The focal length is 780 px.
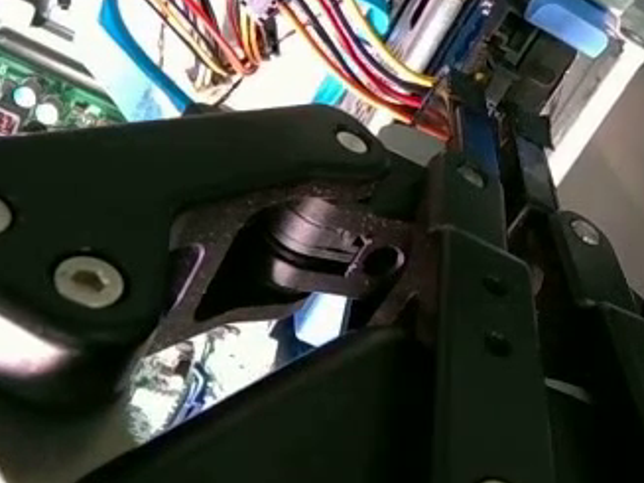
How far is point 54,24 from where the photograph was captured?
31.3cm

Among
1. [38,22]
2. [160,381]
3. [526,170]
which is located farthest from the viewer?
[160,381]

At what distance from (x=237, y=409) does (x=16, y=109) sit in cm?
27.4

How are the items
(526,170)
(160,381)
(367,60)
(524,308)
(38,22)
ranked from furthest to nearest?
1. (160,381)
2. (38,22)
3. (367,60)
4. (526,170)
5. (524,308)

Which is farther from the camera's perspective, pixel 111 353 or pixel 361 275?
pixel 361 275

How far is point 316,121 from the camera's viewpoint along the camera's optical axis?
0.362 ft

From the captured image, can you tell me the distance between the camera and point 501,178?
0.447 feet

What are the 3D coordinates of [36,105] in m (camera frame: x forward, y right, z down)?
(0.316, -0.109, -0.053)

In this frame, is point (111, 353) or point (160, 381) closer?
point (111, 353)

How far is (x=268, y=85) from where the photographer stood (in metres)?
0.319

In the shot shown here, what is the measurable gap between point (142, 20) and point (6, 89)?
5.8 cm

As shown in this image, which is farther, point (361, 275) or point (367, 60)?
point (367, 60)

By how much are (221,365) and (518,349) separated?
0.306 m

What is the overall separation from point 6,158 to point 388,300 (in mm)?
51

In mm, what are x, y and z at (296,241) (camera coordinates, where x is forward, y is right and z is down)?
(107, -3, 0)

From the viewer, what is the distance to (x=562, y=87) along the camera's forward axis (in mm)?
164

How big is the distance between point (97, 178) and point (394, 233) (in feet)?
0.139

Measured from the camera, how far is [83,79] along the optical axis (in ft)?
1.048

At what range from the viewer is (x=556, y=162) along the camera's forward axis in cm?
16.9

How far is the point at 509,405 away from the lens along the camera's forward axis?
0.245ft

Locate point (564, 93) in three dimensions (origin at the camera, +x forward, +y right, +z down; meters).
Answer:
(0.165, 0.053, -0.033)

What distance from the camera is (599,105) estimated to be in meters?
0.162

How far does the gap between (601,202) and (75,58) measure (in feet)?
0.691
